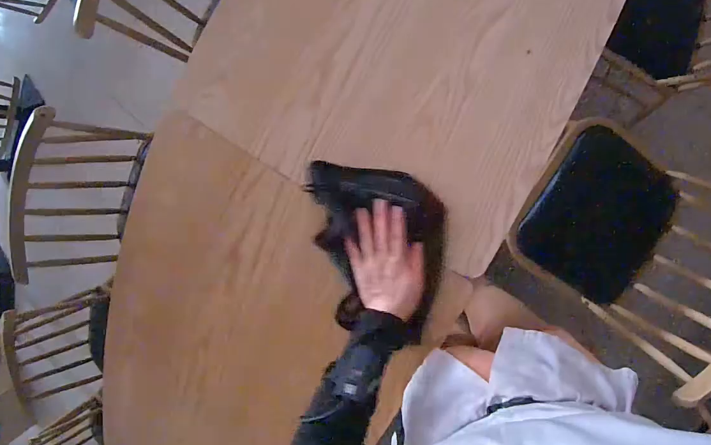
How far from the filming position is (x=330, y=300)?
1.964 feet

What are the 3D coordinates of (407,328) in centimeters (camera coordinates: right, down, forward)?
(7.1, 15.8, 56.6)

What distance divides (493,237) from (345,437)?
0.34 meters

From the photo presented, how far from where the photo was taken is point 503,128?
514 millimetres

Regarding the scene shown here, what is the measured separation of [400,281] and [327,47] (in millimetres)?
364

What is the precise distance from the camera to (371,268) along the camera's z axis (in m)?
0.56

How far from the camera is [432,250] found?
1.827 feet

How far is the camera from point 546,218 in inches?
32.58

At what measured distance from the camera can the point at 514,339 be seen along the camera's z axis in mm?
532

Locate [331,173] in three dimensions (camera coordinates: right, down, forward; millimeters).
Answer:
(-37, -72, 584)

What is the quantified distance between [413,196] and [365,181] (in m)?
0.07

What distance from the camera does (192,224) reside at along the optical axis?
63.8cm

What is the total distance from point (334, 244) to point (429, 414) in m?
0.28

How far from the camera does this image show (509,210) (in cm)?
53.1

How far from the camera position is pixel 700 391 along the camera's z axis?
0.41 metres

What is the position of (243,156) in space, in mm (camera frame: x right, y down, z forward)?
(-182, -99, 604)

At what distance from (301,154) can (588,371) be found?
20.50 inches

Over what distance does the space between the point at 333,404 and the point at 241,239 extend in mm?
320
